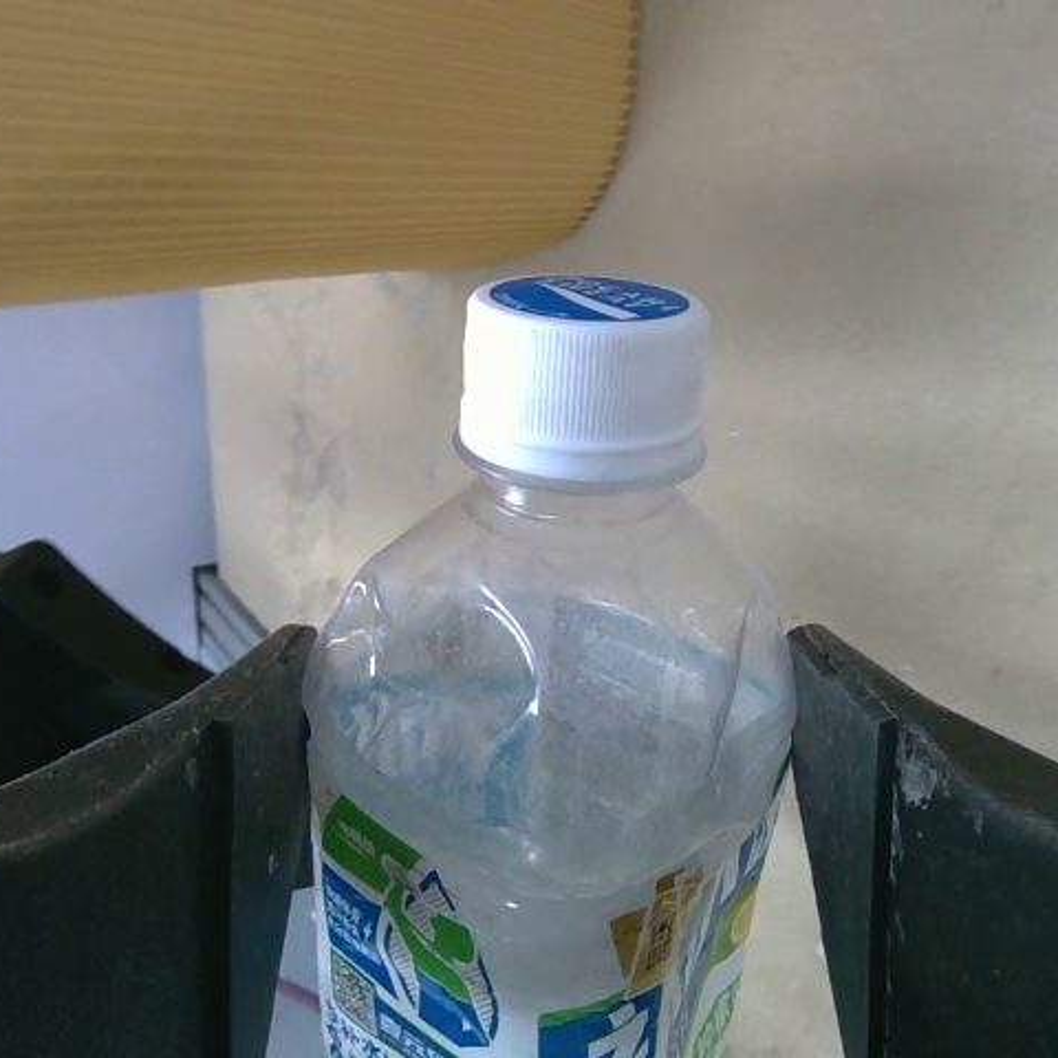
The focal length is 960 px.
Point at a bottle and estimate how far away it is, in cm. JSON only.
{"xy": [552, 688], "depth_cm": 11.4}
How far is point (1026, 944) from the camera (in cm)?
7.1
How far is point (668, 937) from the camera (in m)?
0.123
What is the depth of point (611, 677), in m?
0.115
